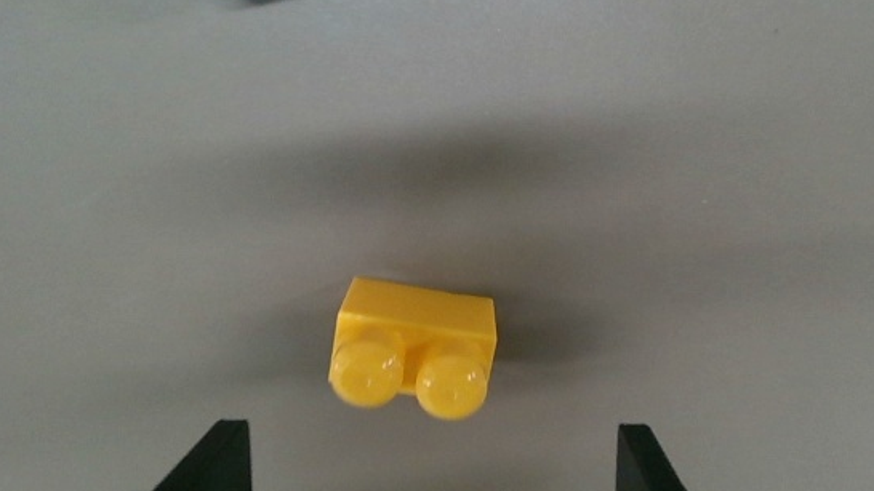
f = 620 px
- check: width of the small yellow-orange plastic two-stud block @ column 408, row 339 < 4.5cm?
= no
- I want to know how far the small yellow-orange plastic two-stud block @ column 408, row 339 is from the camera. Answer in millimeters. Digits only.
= 240
